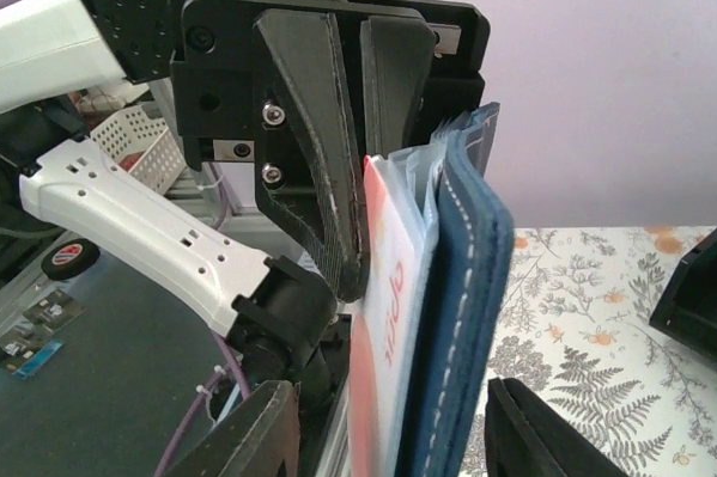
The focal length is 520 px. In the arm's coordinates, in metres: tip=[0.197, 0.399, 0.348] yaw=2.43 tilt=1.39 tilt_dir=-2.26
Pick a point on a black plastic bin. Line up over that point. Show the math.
Black plastic bin: pixel (703, 322)
Spot straight below the gripper: (397, 407)
Offset right in the image ≈ 0.217 m
Offset up in the image ≈ 0.251 m
Image right, in the arm's axes = (cos(yaw), sin(yaw)) = (cos(2.43), sin(2.43)) = (-0.757, 0.653)
Image up, in the arm's axes = (-sin(yaw), cos(yaw)) = (-0.653, -0.757)
Move = offset right × image right + offset up × image up = 0.217 × (-0.757, 0.653) + 0.251 × (-0.653, -0.757) = (-0.328, -0.048) m
Target = tip + move = (0.197, 0.399) + (-0.328, -0.048) = (-0.131, 0.351) m
Length of the move = √((-0.328)² + (-0.048)²) = 0.331 m
Lined up before moving (within 0.02 m)? 0.331 ≥ 0.02, so no
